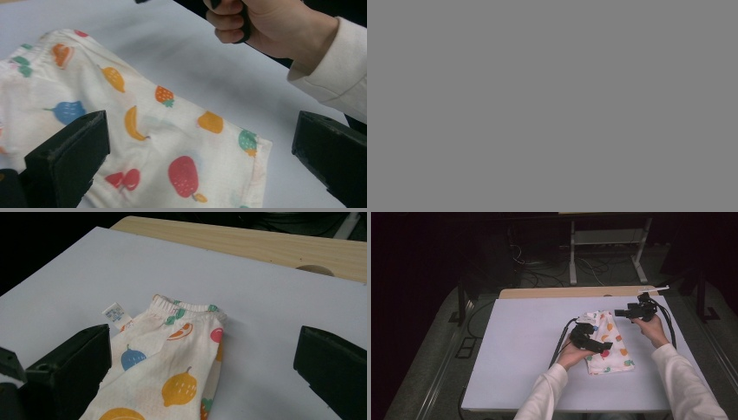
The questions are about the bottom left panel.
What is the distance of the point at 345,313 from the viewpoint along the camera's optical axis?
0.170 meters

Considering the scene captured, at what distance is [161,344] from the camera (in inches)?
7.70

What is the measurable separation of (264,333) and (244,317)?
28mm

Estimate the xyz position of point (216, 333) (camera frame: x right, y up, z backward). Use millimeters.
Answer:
(29, -15, -161)

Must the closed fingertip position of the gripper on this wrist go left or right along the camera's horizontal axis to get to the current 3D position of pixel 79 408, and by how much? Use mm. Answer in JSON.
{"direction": "left", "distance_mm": 44}

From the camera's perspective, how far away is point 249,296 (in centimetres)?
21.7

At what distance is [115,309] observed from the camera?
0.216 meters

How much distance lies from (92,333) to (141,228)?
47.6 cm

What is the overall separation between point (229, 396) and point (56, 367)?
0.459 feet

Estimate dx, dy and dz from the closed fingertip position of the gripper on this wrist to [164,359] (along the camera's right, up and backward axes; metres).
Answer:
(-0.025, -0.030, -0.053)

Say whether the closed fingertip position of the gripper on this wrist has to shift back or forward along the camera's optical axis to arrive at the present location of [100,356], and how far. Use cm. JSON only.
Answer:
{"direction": "back", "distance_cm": 3.6}

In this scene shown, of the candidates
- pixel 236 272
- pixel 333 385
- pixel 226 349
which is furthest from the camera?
pixel 236 272

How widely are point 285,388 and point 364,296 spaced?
0.118 meters

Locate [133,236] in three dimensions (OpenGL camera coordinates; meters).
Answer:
(-0.112, 0.179, -0.420)

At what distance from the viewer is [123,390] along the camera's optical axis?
17.4 cm

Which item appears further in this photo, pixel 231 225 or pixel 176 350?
pixel 231 225

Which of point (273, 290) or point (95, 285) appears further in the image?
point (95, 285)

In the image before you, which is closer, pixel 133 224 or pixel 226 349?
pixel 226 349

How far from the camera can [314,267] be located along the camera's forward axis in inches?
9.44

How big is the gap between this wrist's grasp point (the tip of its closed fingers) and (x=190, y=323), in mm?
68

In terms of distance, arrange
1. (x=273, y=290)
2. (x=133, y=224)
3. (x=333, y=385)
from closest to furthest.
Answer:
(x=333, y=385)
(x=273, y=290)
(x=133, y=224)

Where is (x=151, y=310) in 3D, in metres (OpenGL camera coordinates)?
(-0.037, 0.007, -0.220)

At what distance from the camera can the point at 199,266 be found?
0.921 feet

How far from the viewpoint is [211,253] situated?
0.292 metres

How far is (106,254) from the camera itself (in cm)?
41.1

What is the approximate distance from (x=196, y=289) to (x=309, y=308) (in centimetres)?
13.0

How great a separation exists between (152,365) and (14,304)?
1.378 ft
